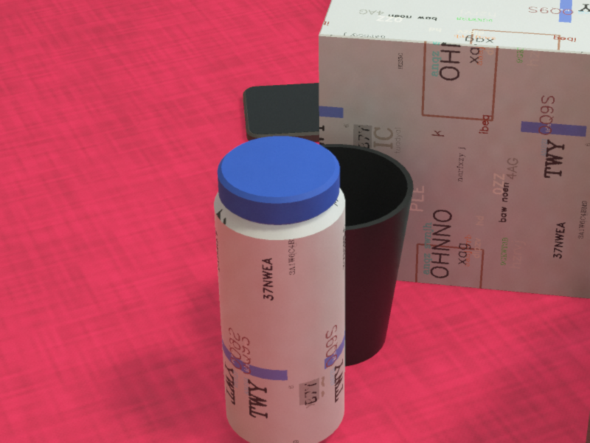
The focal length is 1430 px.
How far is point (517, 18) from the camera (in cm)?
76.2
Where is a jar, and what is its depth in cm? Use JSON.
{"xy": [282, 289], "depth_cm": 65.3}
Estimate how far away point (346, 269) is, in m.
0.722
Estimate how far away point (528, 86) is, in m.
0.746
